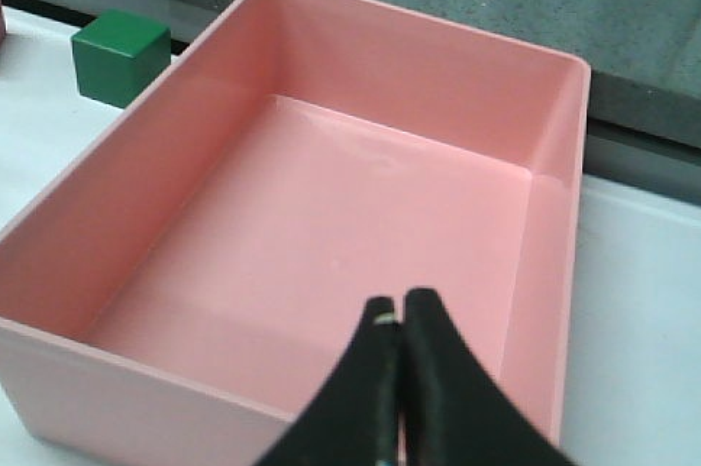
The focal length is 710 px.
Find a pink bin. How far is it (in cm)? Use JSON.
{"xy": [316, 204], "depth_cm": 47.6}
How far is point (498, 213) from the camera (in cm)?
50.4
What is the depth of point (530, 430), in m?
0.075
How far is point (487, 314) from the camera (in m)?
0.433
